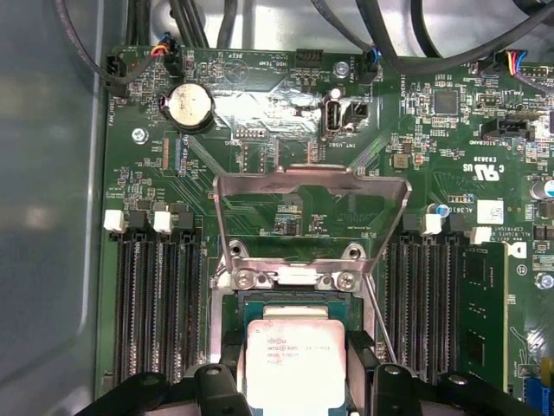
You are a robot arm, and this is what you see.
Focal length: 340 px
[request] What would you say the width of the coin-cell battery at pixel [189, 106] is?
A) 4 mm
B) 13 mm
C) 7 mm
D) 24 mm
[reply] D
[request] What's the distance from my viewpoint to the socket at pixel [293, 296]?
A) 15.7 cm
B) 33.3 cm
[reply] A
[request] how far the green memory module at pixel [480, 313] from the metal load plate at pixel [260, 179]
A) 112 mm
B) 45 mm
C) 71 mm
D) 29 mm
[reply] A
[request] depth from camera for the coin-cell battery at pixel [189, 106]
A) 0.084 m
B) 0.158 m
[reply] B
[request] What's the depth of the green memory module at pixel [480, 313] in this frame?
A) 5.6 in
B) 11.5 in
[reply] A
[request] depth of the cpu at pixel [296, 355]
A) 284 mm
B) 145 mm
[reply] B
